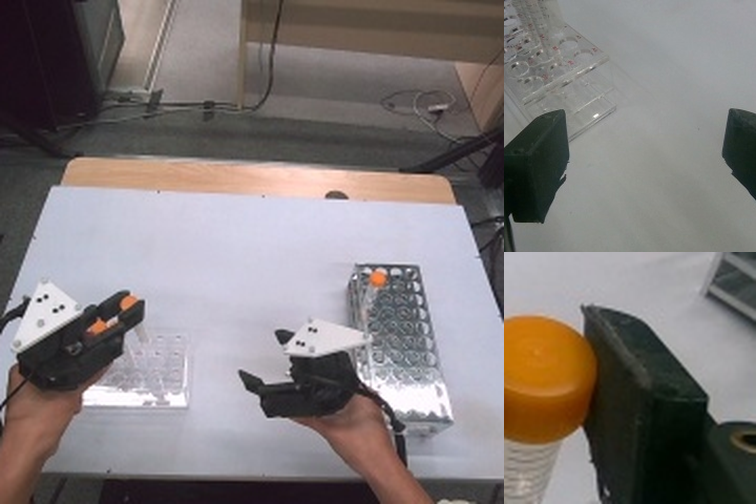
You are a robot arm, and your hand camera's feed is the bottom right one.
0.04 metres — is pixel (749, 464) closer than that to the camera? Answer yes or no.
No.
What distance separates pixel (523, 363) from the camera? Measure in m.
0.10
